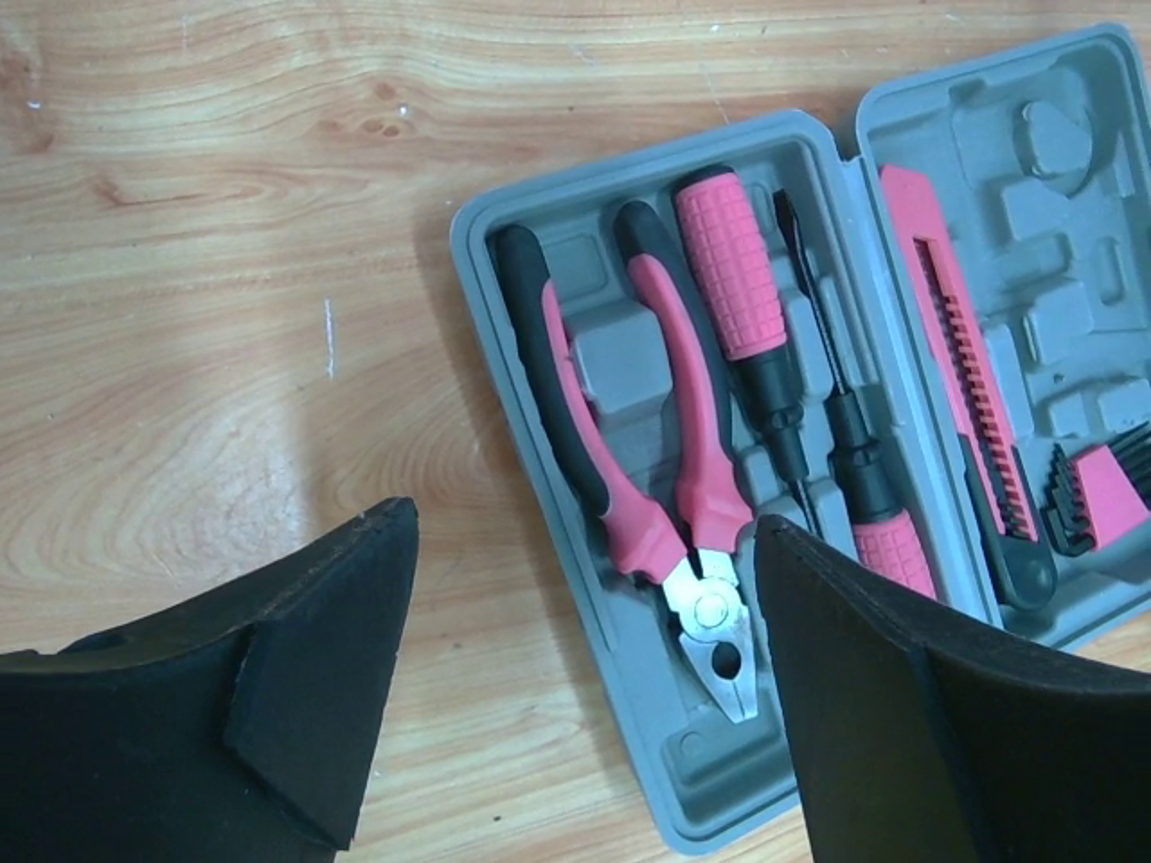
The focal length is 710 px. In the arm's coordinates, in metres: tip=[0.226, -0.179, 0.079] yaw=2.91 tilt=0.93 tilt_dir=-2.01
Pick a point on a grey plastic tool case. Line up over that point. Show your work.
Grey plastic tool case: pixel (1052, 250)
Where the gripper would land: (539, 508)
Error right in the image ≈ 0.191 m
Error up in the image ≈ 0.094 m
Image right, in the arm's axes = (cos(yaw), sin(yaw)) = (cos(2.91), sin(2.91)) = (-0.973, 0.230)
Image up, in the arm's axes = (-sin(yaw), cos(yaw)) = (-0.230, -0.973)
Move = error right × image right + error up × image up = 0.191 × (-0.973, 0.230) + 0.094 × (-0.230, -0.973) = (-0.207, -0.048) m
Target = tip + move = (0.226, -0.179) + (-0.207, -0.048) = (0.019, -0.227) m
Distance to move = √((-0.207)² + (-0.048)²) = 0.212 m
Already lined up (within 0.02 m)? 0.212 ≥ 0.02, so no
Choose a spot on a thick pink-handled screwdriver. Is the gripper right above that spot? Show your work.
Thick pink-handled screwdriver: pixel (725, 243)
Where the gripper would land: (539, 508)
Error right in the image ≈ 0.052 m
Error up in the image ≈ 0.078 m
Image right, in the arm's axes = (cos(yaw), sin(yaw)) = (cos(2.91), sin(2.91)) = (-0.973, 0.230)
Image up, in the arm's axes = (-sin(yaw), cos(yaw)) = (-0.230, -0.973)
Move = error right × image right + error up × image up = 0.052 × (-0.973, 0.230) + 0.078 × (-0.230, -0.973) = (-0.069, -0.064) m
Target = tip + move = (0.226, -0.179) + (-0.069, -0.064) = (0.157, -0.243) m
Distance to move = √((-0.069)² + (-0.064)²) = 0.094 m
Lined up (within 0.02 m)? 0.094 ≥ 0.02, so no
